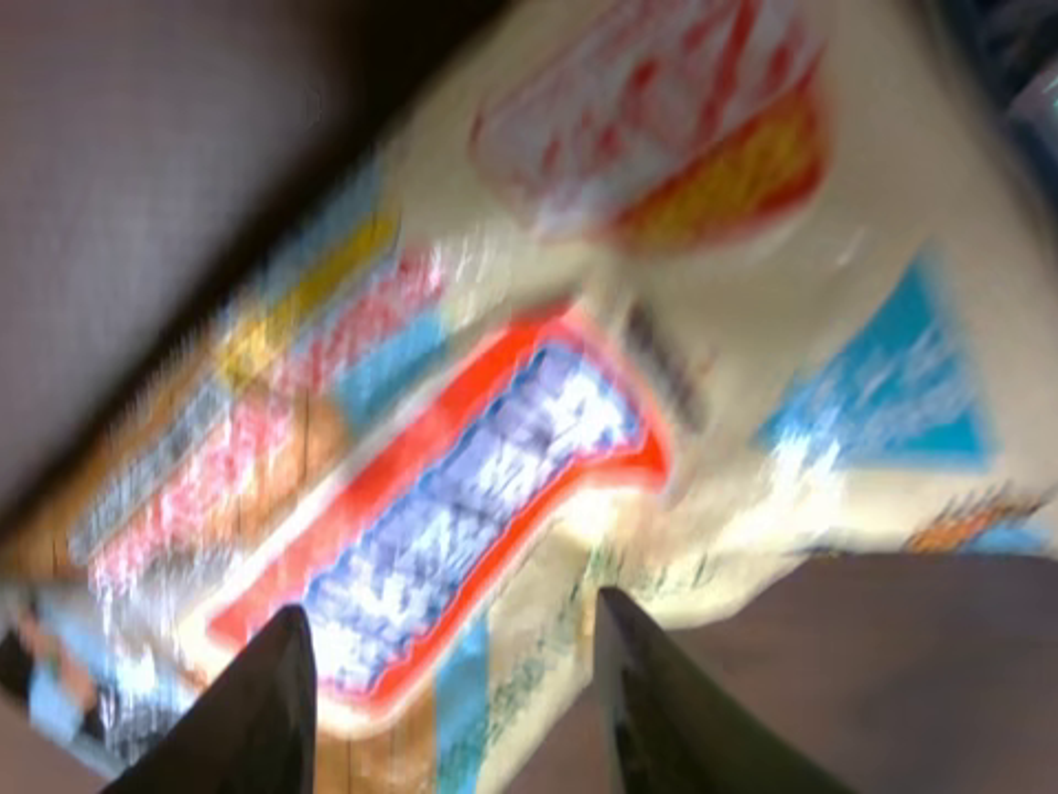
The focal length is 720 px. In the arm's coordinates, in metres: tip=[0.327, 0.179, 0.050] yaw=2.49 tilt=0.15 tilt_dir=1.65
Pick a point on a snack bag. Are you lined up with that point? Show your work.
Snack bag: pixel (428, 448)
Where the gripper would land: (416, 505)
Error right in the image ~ 0.002 m
Error up in the image ~ 0.010 m
Image right, in the arm's axes = (cos(yaw), sin(yaw)) = (cos(2.49), sin(2.49)) = (-0.795, 0.606)
Image up, in the arm's axes = (-sin(yaw), cos(yaw)) = (-0.606, -0.795)
Move = error right * image right + error up * image up = 0.002 * (-0.795, 0.606) + 0.010 * (-0.606, -0.795) = (-0.008, -0.007) m
New position = tip + move = (0.327, 0.179) + (-0.008, -0.007) = (0.319, 0.172) m
Length of the move = sqrt((-0.008)**2 + (-0.007)**2) = 0.011 m
Lined up (within 0.02 m)? 0.011 < 0.02, so yes
